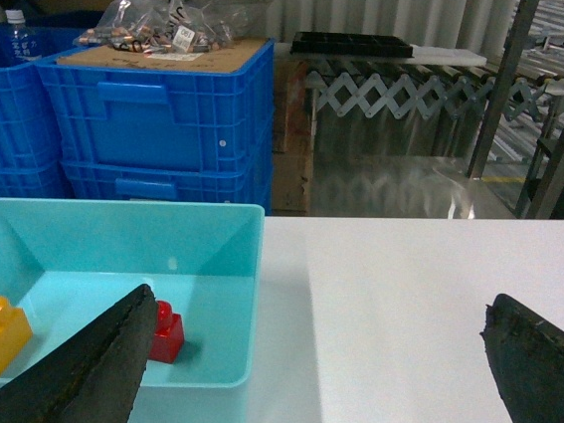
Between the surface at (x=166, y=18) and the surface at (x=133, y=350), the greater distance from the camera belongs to the surface at (x=166, y=18).
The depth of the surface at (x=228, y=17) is 84 cm.
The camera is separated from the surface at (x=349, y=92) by 144 cm.
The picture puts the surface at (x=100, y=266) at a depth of 48 cm.
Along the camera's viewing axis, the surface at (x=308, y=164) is 108 cm out.
